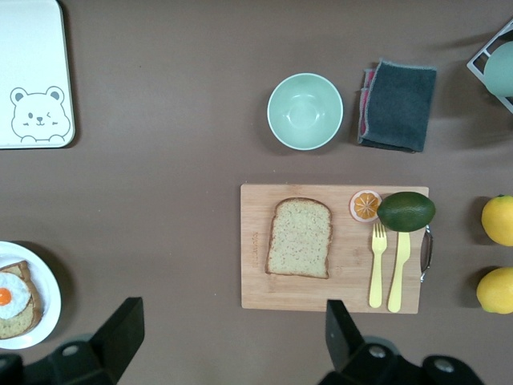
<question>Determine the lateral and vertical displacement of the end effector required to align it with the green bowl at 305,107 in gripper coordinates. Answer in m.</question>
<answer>Right: 0.096 m, up: 0.163 m</answer>
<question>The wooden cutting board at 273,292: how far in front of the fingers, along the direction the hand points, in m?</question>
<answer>0.405 m</answer>
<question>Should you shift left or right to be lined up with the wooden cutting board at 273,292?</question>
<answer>Right</answer>
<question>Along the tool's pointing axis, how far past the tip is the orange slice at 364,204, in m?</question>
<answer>0.380 m</answer>
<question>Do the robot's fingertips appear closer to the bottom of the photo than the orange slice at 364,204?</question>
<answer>Yes</answer>
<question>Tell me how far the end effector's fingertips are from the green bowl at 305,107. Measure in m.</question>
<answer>0.433 m</answer>
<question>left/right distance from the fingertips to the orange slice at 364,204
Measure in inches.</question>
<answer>Right: 7.9 in</answer>
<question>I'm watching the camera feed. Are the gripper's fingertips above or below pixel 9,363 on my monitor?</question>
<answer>Above</answer>
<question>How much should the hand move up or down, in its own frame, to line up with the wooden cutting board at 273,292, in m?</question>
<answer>Down: 0.175 m</answer>
